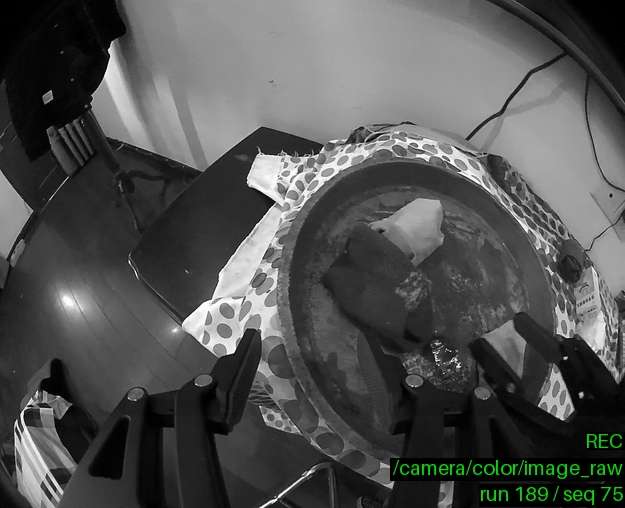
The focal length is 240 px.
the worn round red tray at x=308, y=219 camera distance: 21.0cm
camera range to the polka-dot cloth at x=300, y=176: 44.1cm
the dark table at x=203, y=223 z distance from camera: 42.3cm
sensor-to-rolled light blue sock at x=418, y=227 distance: 20.4cm
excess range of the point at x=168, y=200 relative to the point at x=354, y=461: 86.1cm
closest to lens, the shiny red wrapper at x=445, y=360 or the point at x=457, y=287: the shiny red wrapper at x=445, y=360
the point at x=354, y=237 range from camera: 18.9cm
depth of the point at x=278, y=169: 47.8cm
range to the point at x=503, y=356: 15.6cm
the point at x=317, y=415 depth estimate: 16.8cm
